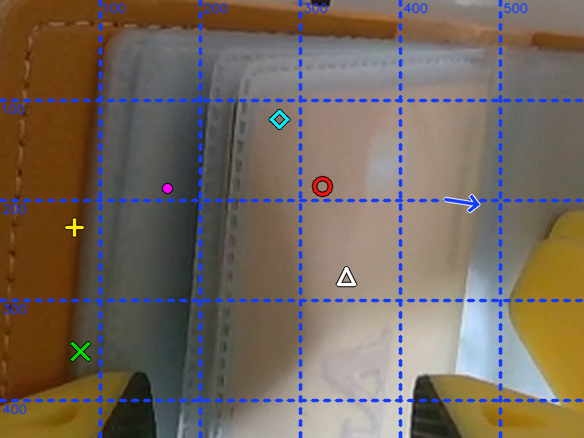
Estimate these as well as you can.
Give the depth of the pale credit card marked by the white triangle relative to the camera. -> About 4.3in from the camera.
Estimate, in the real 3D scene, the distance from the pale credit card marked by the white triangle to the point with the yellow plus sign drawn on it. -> About 1.5in apart.
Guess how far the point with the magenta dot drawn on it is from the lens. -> Looks like 3.4in.
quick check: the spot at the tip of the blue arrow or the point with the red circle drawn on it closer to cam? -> The point with the red circle drawn on it, it seems.
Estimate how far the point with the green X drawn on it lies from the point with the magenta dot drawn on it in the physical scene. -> 0.8in
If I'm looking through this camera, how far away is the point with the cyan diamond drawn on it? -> It's roughly 3.6in from the lens.
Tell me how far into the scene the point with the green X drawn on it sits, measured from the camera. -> It's about 3.5in away.
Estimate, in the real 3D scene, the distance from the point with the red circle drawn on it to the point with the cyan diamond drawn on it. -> About 0.5in apart.
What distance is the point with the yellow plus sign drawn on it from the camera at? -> Roughly 3.4in from the viewpoint.
